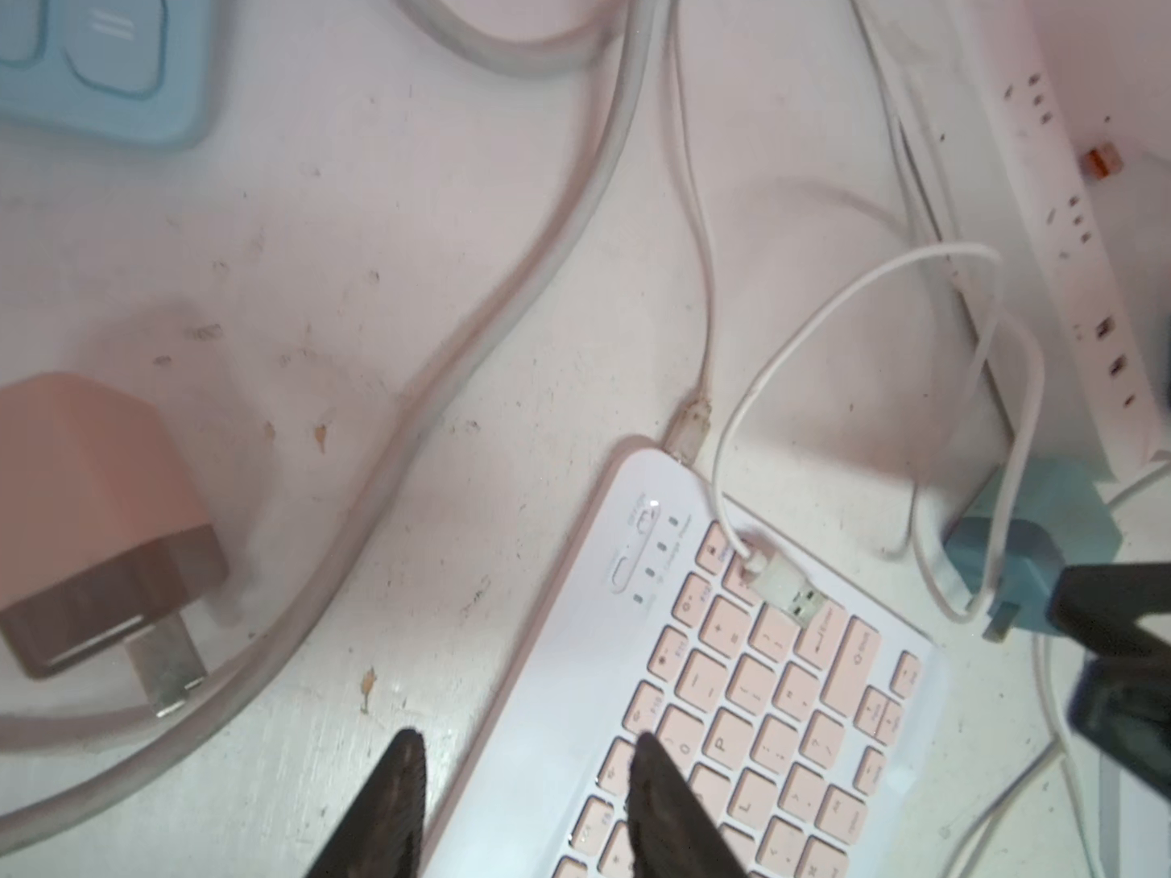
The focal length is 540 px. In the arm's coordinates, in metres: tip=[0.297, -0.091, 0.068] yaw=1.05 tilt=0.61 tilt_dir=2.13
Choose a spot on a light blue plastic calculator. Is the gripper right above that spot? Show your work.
Light blue plastic calculator: at (90, 56)
Where the gripper would land: (457, 665)
Error right in the image ~ -0.082 m
Error up in the image ~ 0.129 m
Image right, in the arm's axes = (cos(yaw), sin(yaw)) = (cos(1.05), sin(1.05)) = (0.498, 0.867)
Image up, in the arm's axes = (-sin(yaw), cos(yaw)) = (-0.867, 0.498)
Move = error right * image right + error up * image up = -0.082 * (0.498, 0.867) + 0.129 * (-0.867, 0.498) = (-0.153, -0.007) m
New position = tip + move = (0.297, -0.091) + (-0.153, -0.007) = (0.144, -0.098) m
Length of the move = sqrt((-0.153)**2 + (-0.007)**2) = 0.153 m
Lined up (within 0.02 m)? 0.153 >= 0.02, so no
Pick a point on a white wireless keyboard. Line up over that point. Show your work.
White wireless keyboard: at (793, 718)
Where the gripper would land: (457, 665)
Error right in the image ~ 0.110 m
Error up in the image ~ -0.025 m
Image right, in the arm's axes = (cos(yaw), sin(yaw)) = (cos(1.05), sin(1.05)) = (0.498, 0.867)
Image up, in the arm's axes = (-sin(yaw), cos(yaw)) = (-0.867, 0.498)
Move = error right * image right + error up * image up = 0.110 * (0.498, 0.867) + (-0.025) * (-0.867, 0.498) = (0.076, 0.083) m
New position = tip + move = (0.297, -0.091) + (0.076, 0.083) = (0.373, -0.008) m
Length of the move = sqrt(0.076**2 + 0.083**2) = 0.113 m
Lined up already (within 0.02 m)? 0.113 >= 0.02, so no
